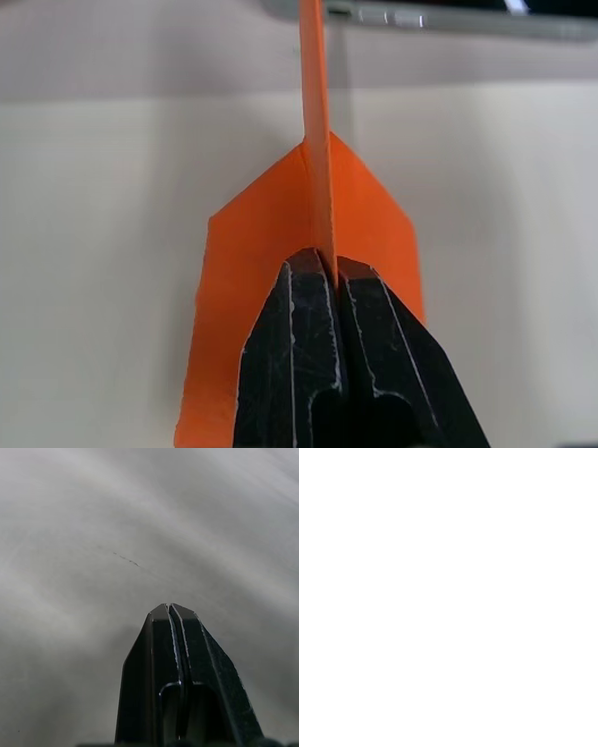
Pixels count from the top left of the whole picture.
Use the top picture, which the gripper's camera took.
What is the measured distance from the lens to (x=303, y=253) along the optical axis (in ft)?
0.29

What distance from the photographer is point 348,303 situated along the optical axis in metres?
0.07

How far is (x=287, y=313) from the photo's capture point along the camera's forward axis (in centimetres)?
6.9

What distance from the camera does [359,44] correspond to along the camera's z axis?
0.17 m

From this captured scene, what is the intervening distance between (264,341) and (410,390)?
0.071ft

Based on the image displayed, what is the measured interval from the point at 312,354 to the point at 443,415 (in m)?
0.02

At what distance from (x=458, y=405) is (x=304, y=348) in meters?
0.02

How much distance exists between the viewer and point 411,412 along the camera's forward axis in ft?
0.19

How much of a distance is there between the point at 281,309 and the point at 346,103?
11.2cm

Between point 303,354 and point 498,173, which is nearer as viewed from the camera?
point 303,354

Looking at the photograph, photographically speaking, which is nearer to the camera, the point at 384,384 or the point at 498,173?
the point at 384,384

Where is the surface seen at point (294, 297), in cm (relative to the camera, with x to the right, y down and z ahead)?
(-0.1, 1.2, 7.2)

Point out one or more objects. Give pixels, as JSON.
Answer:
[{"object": "paper airplane", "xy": [316, 227]}]

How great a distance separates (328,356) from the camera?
0.06m

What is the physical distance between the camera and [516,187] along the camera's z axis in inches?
6.58

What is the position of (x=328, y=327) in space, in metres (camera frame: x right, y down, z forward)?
(0.004, 0.015, 0.067)

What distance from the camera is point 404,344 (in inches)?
2.63
